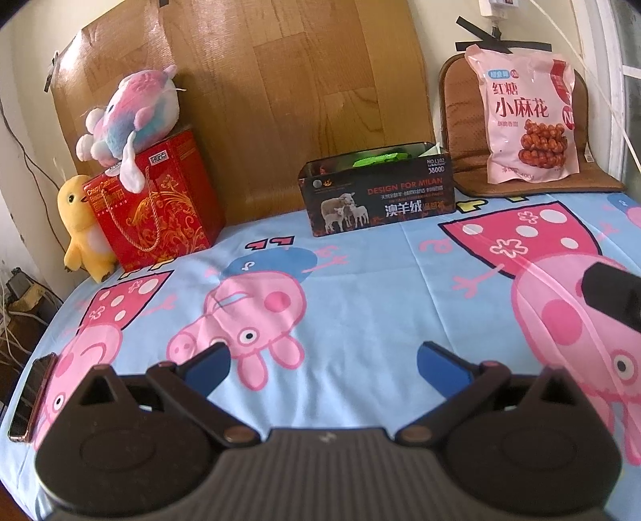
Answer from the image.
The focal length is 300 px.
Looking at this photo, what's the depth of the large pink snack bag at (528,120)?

341 millimetres.

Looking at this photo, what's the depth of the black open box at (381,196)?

372 millimetres.

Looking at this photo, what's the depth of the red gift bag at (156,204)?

421 millimetres.

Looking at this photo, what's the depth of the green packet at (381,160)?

386 millimetres.

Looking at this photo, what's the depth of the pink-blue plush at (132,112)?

313 millimetres.

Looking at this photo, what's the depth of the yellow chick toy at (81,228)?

422 millimetres.

